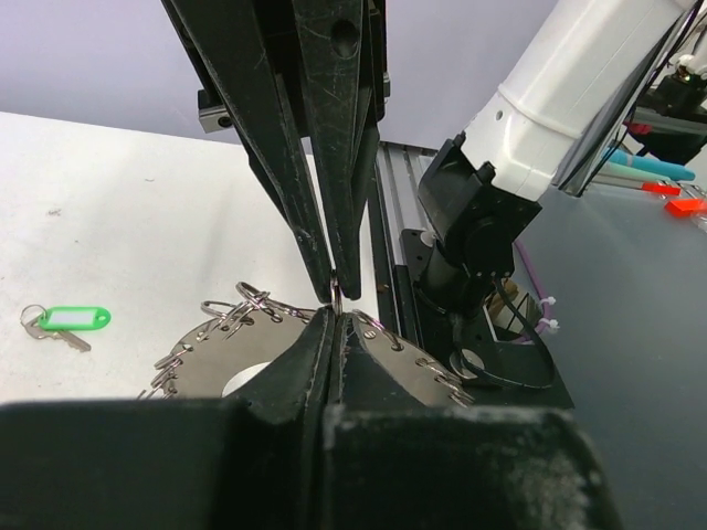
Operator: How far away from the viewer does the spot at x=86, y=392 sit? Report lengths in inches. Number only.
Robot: 11.7
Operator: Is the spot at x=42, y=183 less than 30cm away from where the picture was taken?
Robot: No.
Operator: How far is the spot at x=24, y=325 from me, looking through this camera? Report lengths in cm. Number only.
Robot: 32.4
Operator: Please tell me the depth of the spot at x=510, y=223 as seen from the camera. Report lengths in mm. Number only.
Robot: 320
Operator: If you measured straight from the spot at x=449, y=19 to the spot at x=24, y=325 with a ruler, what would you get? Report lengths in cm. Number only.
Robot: 53.0
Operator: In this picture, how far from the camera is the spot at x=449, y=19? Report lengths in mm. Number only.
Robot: 510
